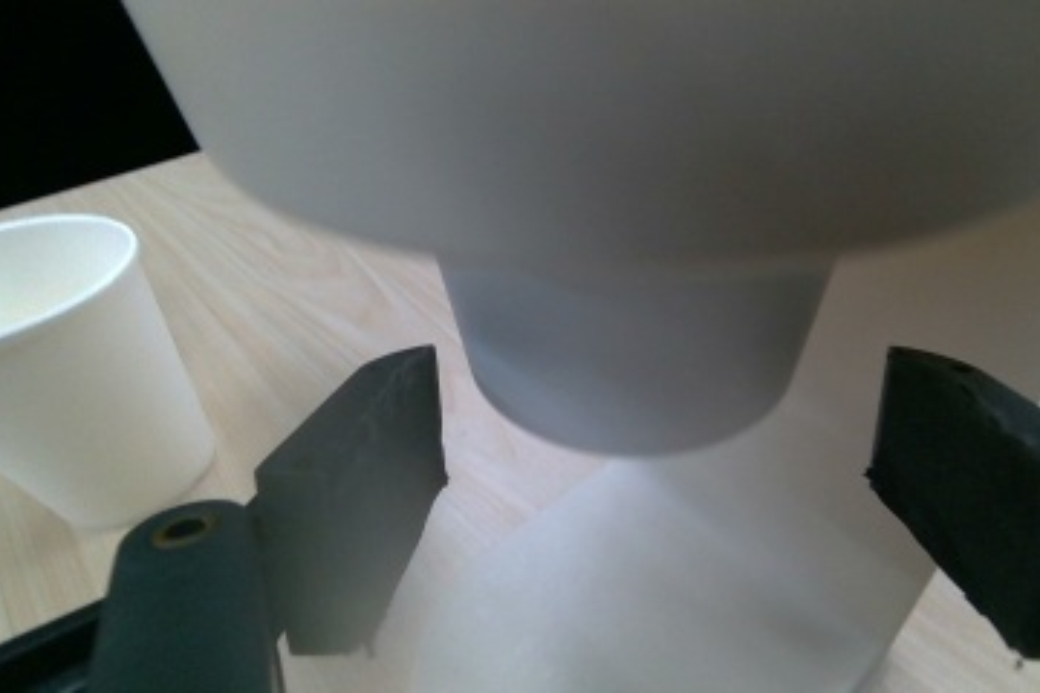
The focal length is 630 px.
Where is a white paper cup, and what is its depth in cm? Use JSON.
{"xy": [99, 425], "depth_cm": 19.8}
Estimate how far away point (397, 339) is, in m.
0.30
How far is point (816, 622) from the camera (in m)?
0.18
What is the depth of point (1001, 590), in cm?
7.1
